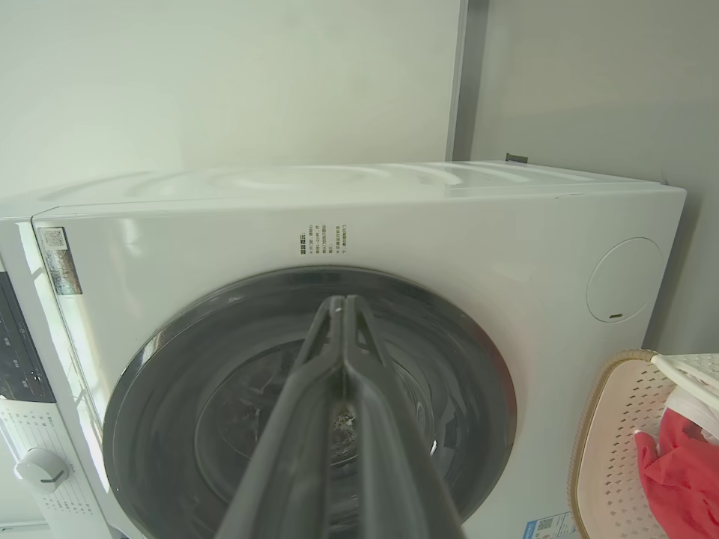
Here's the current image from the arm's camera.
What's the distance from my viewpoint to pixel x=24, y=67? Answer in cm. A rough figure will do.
Around 80 centimeters.
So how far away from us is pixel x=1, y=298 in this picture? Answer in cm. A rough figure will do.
Pixel x=1, y=298 sits about 40 centimeters away.
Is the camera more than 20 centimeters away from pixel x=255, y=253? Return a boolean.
true
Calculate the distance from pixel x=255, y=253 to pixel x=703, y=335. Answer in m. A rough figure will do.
0.54 meters
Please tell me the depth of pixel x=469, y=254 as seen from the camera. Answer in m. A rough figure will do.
Roughly 0.41 meters from the viewpoint.
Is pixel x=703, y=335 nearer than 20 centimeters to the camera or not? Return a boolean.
false
